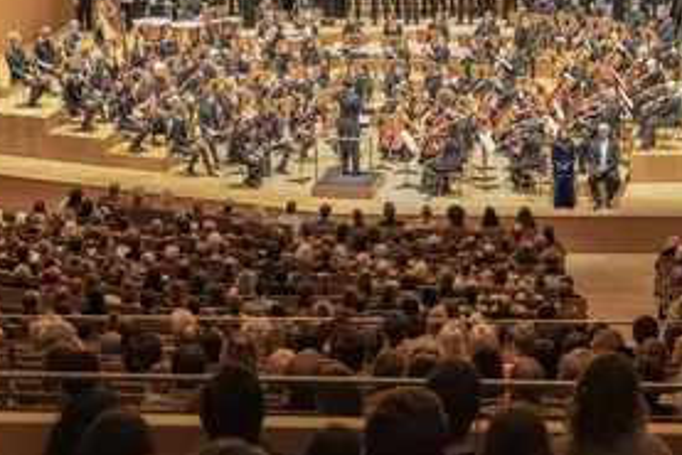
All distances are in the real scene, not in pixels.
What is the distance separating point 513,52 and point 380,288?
9.28 m

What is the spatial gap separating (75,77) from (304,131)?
2.94 m

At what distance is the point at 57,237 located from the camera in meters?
12.2

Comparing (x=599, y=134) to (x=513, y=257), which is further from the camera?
(x=599, y=134)

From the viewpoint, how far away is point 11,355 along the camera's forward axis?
693 cm

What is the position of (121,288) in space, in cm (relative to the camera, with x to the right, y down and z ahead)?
(-127, 35, 976)

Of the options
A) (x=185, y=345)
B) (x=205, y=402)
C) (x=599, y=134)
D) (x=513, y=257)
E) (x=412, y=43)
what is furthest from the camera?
(x=412, y=43)

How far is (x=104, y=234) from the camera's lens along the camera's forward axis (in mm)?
12063

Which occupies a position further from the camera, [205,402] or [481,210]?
[481,210]

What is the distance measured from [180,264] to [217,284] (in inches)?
26.5

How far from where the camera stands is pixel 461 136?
53.0ft

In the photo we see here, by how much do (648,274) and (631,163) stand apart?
7.69 ft

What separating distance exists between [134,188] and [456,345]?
1087 centimetres

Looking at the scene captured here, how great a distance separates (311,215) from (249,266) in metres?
5.03

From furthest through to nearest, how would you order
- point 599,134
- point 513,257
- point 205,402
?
point 599,134
point 513,257
point 205,402

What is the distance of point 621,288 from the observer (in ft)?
46.3

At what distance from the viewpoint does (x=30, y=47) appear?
63.3ft

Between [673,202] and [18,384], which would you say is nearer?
[18,384]

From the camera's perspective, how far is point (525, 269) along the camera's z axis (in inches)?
445

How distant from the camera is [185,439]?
4909 mm

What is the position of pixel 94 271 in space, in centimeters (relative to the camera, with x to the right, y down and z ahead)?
(-153, 27, 1048)

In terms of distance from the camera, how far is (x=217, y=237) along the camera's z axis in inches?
466

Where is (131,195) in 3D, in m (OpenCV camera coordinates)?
(-1.90, -0.30, 15.16)
